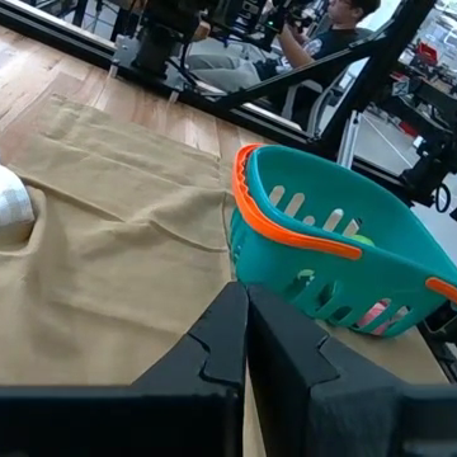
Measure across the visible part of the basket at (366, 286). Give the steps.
Physical size ≈ 20.2 cm
Edge pixels: (235, 195), (444, 300)
Apparent size = √((444 − 235)² + (300 − 195)²) = 234 px
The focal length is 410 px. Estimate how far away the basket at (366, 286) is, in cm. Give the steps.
Distance from the camera = focal length × physical size / apparent size = 410 × 20.2 / 234 = 35.4 cm
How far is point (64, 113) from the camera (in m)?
0.500
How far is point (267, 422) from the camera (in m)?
0.082
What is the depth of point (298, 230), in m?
0.306
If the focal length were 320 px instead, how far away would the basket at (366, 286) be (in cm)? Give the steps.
Distance from the camera = focal length × physical size / apparent size = 320 × 20.2 / 234 = 27.6 cm
